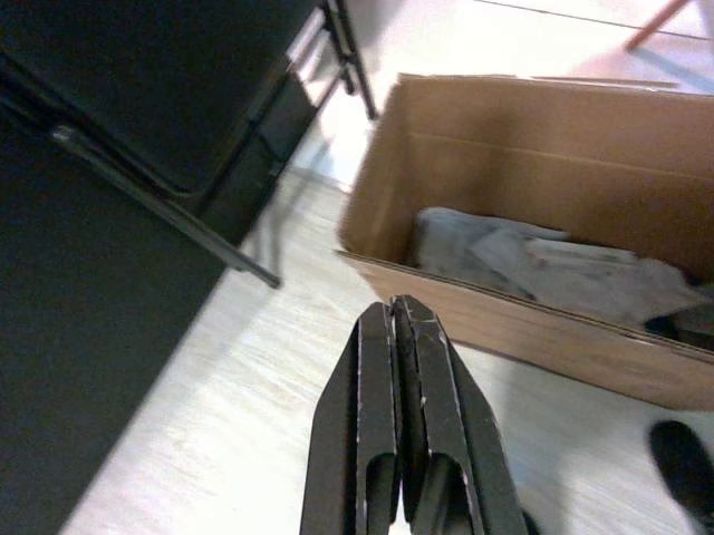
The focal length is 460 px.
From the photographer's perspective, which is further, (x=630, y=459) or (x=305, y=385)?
(x=305, y=385)

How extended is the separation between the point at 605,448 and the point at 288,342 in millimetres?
535

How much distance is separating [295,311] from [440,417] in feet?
2.66

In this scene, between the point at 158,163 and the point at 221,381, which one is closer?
the point at 158,163

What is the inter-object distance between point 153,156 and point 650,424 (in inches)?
29.10

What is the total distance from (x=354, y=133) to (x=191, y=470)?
73.8 cm

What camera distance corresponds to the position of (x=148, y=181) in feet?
1.73

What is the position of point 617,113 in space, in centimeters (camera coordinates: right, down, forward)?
(23.3, -13.8, 41.0)

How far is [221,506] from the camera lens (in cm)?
76.8

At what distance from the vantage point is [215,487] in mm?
783

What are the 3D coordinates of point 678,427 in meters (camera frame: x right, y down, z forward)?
(0.440, 0.224, 0.624)

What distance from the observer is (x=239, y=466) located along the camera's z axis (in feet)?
2.57

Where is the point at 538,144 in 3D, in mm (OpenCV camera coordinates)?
(191, -130, 487)

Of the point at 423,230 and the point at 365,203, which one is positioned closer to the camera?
the point at 365,203

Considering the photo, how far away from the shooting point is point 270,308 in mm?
886

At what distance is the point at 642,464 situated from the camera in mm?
622

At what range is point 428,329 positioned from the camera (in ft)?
0.29

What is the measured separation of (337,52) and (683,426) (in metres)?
0.79

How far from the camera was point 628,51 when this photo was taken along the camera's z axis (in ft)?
2.91

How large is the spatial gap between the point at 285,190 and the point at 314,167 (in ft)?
0.26

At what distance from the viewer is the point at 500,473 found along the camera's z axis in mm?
67

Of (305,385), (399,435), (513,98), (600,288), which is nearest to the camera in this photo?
(399,435)

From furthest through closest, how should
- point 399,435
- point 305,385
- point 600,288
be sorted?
point 305,385
point 600,288
point 399,435
